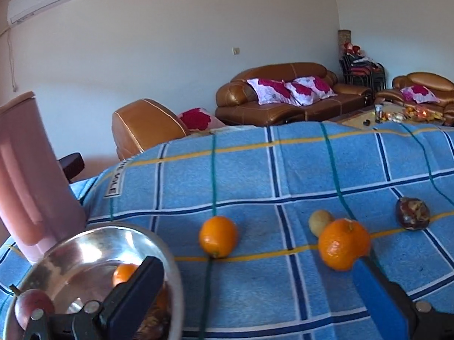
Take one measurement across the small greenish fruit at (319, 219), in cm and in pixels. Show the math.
True size ≈ 2.6 cm
Edges: (310, 231), (327, 211)
Size in the image = √((327 − 310)² + (231 − 211)²) = 26 px
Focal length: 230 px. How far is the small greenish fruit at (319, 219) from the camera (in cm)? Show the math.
Depth = focal length × true size ÷ size in the image = 230 × 2.6 ÷ 26 = 23.0 cm
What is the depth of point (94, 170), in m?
1.875
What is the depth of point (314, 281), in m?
0.176
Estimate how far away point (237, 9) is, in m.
2.135
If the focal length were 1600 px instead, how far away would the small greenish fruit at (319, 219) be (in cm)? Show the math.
Depth = focal length × true size ÷ size in the image = 1600 × 2.6 ÷ 26 = 160.0 cm
